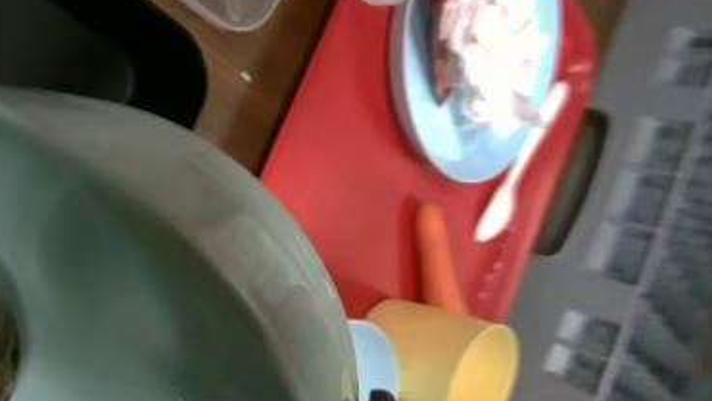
Point (425, 367) farther than point (173, 6) by? Round it. 3 inches
Which one is more distant from the lens: point (505, 256) or the green bowl near (27, 332)? point (505, 256)
Estimate how far from the lens point (615, 94) is. Round it. 22 inches
Is point (71, 18) more remote from the camera than point (453, 117)? no
